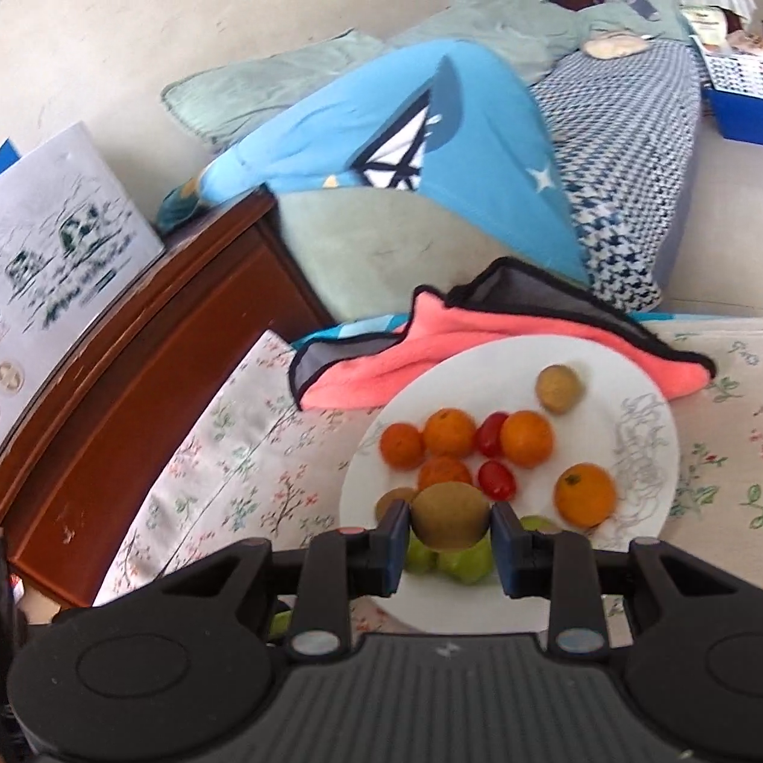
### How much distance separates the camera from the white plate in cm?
23.8 cm

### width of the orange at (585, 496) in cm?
3.0 cm

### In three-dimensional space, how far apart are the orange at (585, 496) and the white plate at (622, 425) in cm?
5.9 cm

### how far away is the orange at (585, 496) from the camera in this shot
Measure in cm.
20.1 cm

